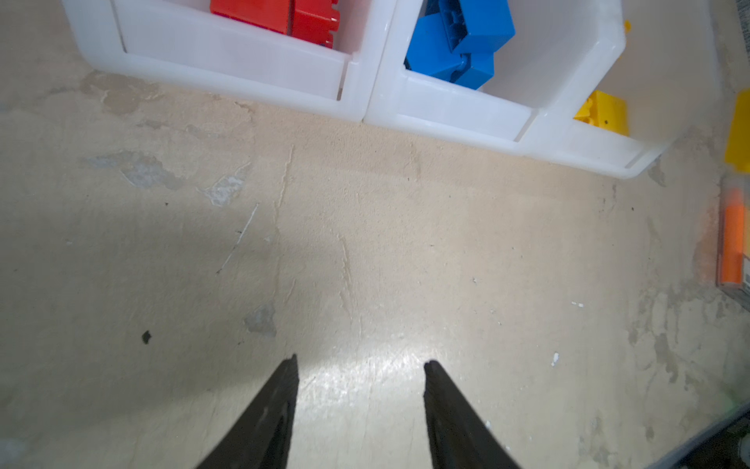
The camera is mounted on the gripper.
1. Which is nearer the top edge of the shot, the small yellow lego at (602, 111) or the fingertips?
The small yellow lego at (602, 111)
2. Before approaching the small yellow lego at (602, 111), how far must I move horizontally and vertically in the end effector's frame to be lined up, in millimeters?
right by 195 / up by 71
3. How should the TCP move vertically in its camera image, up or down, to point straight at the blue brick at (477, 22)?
up
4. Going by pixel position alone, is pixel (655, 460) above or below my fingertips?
Below
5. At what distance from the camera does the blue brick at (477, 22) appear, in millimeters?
150
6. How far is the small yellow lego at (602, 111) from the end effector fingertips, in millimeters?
263
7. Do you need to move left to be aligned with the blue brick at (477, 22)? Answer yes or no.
No
